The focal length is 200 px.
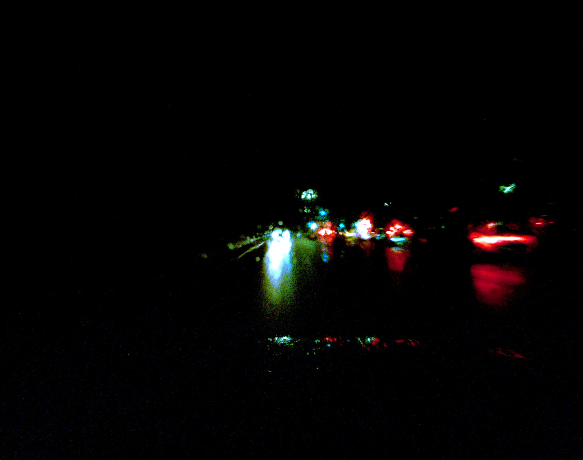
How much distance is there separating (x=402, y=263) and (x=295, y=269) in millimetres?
4907

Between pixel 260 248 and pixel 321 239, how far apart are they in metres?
12.4

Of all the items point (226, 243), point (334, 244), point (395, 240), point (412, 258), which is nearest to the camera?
point (412, 258)

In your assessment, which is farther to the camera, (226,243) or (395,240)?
(395,240)

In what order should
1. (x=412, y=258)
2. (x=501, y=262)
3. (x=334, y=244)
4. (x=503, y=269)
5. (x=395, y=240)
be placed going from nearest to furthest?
(x=503, y=269) → (x=501, y=262) → (x=412, y=258) → (x=395, y=240) → (x=334, y=244)

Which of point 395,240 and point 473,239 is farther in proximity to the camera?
point 395,240

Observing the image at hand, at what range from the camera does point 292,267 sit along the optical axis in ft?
29.4

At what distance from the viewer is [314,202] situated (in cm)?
2922

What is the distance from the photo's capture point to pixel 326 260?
10754 millimetres

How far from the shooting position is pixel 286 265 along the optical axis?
30.8 feet

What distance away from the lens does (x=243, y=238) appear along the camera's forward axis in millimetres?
18885

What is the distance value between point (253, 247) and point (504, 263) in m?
15.5

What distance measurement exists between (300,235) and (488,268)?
22.5m

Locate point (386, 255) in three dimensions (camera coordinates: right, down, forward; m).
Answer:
(5.47, 1.34, 11.93)

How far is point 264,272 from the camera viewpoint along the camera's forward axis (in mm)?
8175

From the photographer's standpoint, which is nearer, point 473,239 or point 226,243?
point 473,239

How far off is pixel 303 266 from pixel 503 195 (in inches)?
1412

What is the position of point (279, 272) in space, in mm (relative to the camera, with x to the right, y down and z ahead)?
(-522, 1586, 8169)

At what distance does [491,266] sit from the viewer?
801cm

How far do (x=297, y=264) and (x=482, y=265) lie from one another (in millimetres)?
7560

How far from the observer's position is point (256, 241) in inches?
1019

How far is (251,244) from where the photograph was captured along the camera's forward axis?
20.7m

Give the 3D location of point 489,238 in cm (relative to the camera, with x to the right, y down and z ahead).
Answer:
(796, 26, 829)
